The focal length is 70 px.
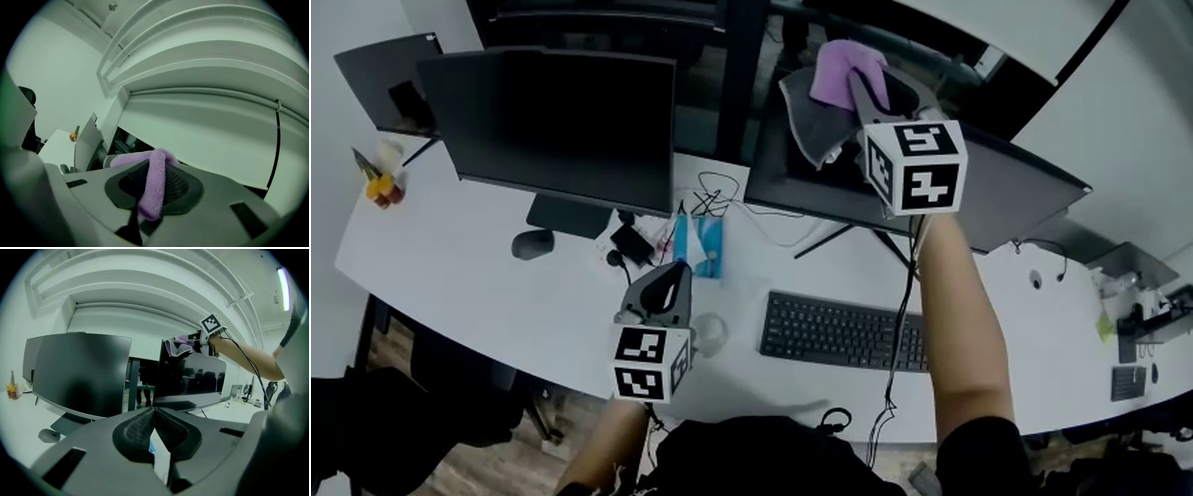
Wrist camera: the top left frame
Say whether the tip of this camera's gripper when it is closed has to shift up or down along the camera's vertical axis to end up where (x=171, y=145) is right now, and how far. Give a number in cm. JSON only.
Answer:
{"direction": "down", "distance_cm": 11.3}

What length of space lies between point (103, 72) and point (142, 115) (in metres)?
1.739

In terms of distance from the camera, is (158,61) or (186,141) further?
(158,61)

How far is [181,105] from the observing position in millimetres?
627

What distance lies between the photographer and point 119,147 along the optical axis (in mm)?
1017

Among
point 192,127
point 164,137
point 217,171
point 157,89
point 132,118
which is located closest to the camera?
point 217,171

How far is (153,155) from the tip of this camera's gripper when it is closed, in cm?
0.9

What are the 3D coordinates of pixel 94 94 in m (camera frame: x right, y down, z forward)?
(-1.448, -0.701, 1.364)

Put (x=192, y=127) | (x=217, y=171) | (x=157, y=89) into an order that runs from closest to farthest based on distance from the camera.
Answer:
(x=217, y=171)
(x=192, y=127)
(x=157, y=89)

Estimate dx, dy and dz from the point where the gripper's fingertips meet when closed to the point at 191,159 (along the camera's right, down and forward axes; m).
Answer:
(0.250, 0.185, 0.331)

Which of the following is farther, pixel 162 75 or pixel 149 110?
pixel 149 110

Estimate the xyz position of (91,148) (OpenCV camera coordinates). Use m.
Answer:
(-0.284, 0.106, 0.251)

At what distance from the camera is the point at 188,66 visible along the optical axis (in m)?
0.442

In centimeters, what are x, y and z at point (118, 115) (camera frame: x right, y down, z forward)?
(-63.0, -13.9, 114.5)

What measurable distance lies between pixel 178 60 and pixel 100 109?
1.790 meters

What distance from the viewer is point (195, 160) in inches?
16.62

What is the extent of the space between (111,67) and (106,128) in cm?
108.7

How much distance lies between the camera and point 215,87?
1.517 feet

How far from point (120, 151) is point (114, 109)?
66.8cm

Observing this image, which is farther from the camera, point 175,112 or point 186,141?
point 175,112

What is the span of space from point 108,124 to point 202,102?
127.1 cm

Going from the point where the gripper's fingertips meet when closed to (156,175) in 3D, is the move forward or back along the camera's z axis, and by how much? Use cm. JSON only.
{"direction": "back", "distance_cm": 1.9}

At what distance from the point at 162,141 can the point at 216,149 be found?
406mm

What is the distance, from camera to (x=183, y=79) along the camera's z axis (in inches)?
22.31

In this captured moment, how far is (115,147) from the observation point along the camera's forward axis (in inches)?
44.32

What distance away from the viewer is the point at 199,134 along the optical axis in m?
0.469

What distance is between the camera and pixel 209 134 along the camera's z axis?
431mm
